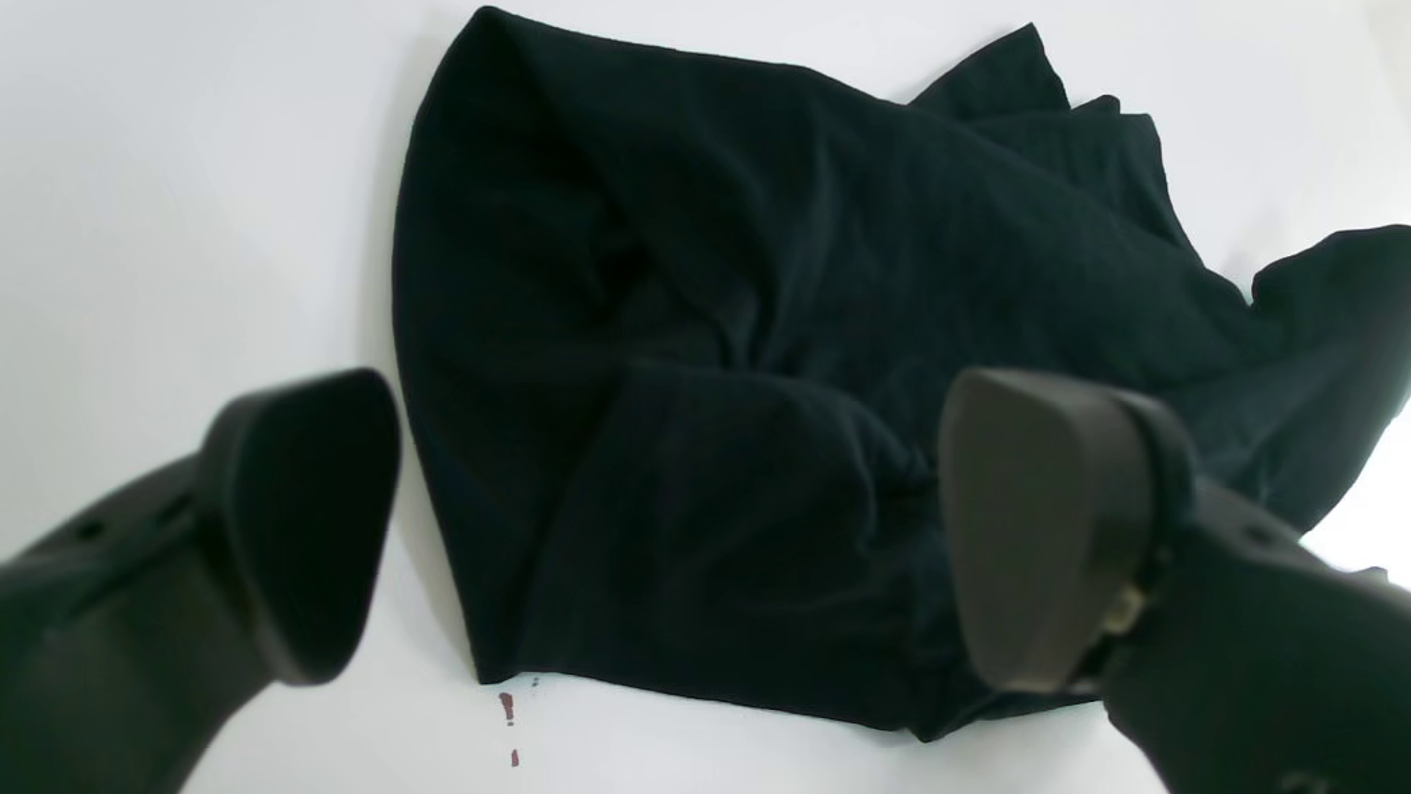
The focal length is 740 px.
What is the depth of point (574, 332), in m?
0.264
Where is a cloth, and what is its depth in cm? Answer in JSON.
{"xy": [721, 247], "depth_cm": 28.7}
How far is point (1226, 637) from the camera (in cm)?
6.4
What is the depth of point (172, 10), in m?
0.227
